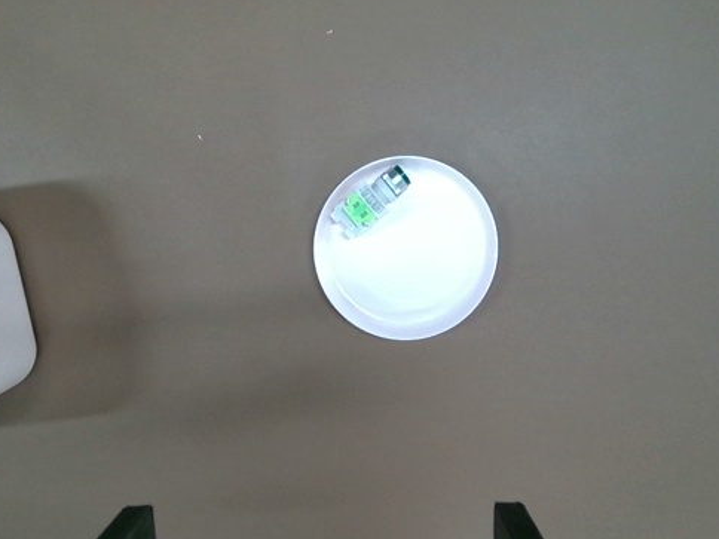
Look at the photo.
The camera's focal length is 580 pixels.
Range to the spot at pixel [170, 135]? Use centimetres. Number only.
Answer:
60.1
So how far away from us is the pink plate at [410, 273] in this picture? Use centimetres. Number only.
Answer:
59.6
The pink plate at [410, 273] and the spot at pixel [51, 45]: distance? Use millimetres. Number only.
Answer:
436
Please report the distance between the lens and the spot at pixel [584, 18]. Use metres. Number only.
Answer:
0.566
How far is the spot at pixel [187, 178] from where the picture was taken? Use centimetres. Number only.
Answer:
60.4
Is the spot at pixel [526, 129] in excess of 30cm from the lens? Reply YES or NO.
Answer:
YES
